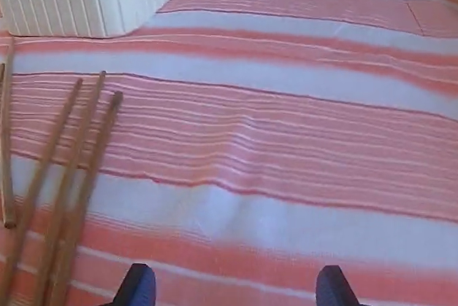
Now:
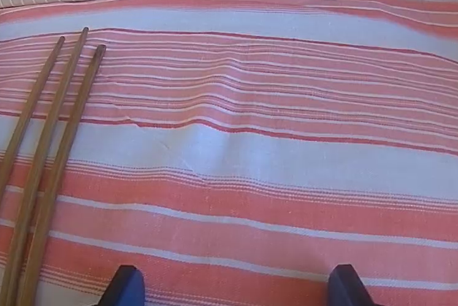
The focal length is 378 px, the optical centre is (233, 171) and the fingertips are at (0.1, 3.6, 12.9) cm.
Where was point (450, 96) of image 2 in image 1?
[450, 159]
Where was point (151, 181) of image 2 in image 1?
[166, 239]
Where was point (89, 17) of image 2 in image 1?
[107, 58]
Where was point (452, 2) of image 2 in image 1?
out of view
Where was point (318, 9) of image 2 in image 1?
[330, 63]
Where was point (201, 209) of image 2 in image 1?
[211, 269]
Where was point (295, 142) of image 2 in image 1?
[302, 207]
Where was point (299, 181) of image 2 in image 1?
[303, 246]
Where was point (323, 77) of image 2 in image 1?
[332, 138]
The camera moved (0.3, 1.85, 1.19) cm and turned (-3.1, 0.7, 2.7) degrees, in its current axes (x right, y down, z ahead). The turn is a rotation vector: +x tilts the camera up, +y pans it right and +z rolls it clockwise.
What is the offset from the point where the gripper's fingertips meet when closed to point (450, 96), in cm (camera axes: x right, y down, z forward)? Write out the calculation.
In image 1: (450, 159)
Lens distortion: too large to triangulate
Depth ≈ 17.8 cm
Right of the camera ≈ 11.8 cm
Down from the camera ≈ -4.1 cm
Offset = (right, down, depth) − fingertips = (11.8, -4.1, 17.8) − (0.1, 3.6, 12.9) = (11.7, -7.7, 4.9) cm
Between the fingers? no
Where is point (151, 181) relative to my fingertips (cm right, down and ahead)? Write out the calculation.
In image 1: (166, 239)
Lens distortion: small
Without the rotation = (166, 239) rotated by (3.1, -0.7, -2.7) degrees = (165, 221)
Shift in y = 221 − 181 = 40 px
Pixels from centre = 221 − 171 = 50 px
Depth = (focal length × move down − pixels from centre × move ahead) ÷ shift = (378 × 1.85 − 50 × 1.19) ÷ 40 = (699.3 − 59.5) ÷ 40 = 639.8 ÷ 40 = 16.0 cm
Right of the camera = (x − centre x) × depth ÷ focal length = (151 − 233) × 16.0 ÷ 378 = -3.5 cm
Down from the camera = (y − centre y) × depth ÷ focal length = (181 − 171) × 16.0 ÷ 378 = 0.4 cm
Offset = (right, down, depth) − fingertips = (-3.5, 0.4, 16.0) − (0.1, 3.6, 12.9) = (-3.6, -3.2, 3.1) cm
Between the fingers? no
